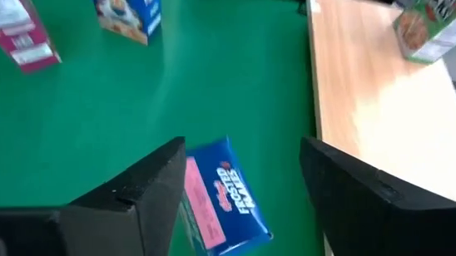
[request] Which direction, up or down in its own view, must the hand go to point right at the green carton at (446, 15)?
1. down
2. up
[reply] 2. up
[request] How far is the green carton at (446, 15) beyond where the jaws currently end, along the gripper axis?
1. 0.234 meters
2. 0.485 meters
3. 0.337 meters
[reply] 1. 0.234 meters
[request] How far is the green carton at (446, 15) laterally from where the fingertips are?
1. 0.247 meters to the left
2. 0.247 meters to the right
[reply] 2. 0.247 meters to the right
